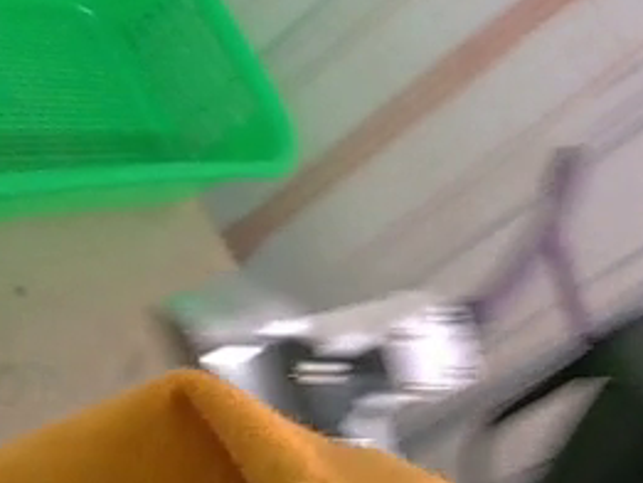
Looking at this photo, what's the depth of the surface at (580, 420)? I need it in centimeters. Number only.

24.4

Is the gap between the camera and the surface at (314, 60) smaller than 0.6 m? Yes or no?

No.

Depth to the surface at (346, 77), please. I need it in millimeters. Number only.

796

